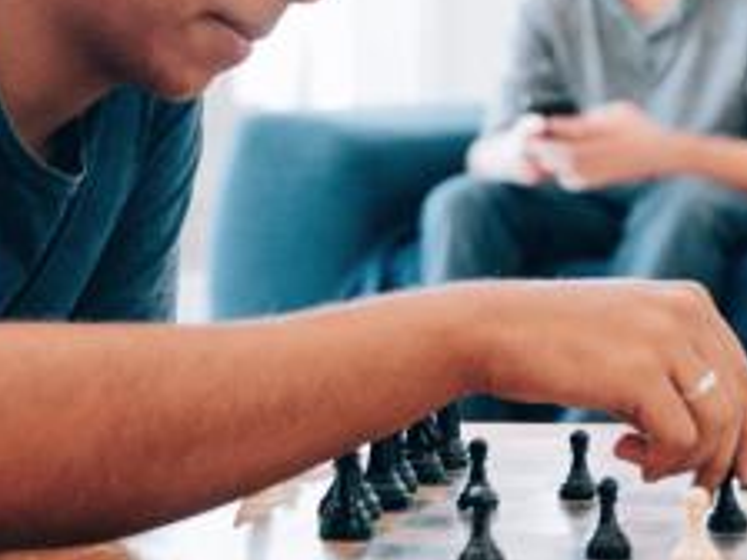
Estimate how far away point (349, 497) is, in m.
1.154
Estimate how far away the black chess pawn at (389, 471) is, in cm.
128.1
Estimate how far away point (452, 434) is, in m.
1.424
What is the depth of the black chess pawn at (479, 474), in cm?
121.1
